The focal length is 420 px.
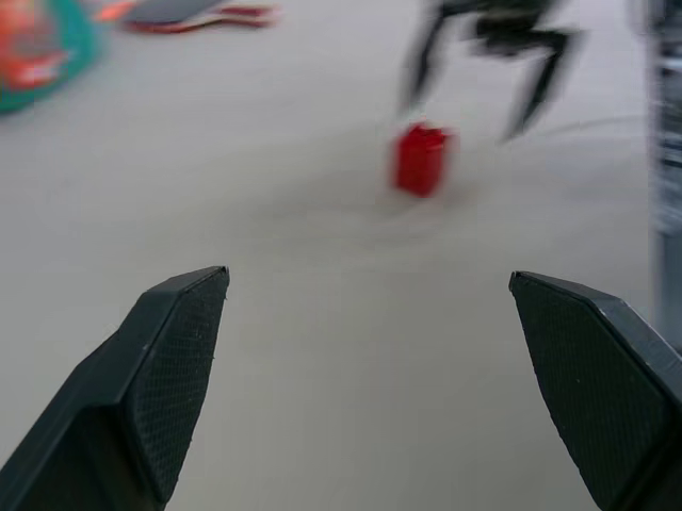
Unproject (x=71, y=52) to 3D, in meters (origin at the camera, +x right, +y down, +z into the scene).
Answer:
(-0.287, -0.218, 0.441)

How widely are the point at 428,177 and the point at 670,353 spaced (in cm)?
23.6

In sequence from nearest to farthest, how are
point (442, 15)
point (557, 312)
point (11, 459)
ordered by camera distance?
point (11, 459), point (557, 312), point (442, 15)

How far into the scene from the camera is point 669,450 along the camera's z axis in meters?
0.057

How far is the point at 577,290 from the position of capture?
0.080 m

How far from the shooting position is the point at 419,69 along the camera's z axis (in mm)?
313

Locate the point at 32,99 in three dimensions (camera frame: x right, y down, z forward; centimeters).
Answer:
(-31.9, -16.3, 42.9)

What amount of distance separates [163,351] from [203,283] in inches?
0.87

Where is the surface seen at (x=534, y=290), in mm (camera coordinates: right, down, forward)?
(42, 7, 92)

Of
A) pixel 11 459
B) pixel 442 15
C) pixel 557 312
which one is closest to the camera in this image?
pixel 11 459

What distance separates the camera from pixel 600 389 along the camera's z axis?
0.069 m

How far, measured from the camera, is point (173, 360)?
0.069m

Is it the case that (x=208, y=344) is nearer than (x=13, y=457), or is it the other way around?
(x=13, y=457)

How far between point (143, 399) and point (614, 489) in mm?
74

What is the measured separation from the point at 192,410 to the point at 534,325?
7.2cm

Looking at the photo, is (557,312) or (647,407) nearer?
(647,407)

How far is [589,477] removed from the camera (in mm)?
70

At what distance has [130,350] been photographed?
2.45 inches

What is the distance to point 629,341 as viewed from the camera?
6.5 centimetres

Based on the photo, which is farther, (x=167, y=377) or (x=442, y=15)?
(x=442, y=15)

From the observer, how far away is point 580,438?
0.239 feet

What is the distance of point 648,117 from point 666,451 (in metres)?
0.403

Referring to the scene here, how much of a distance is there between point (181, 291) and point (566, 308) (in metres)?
0.072
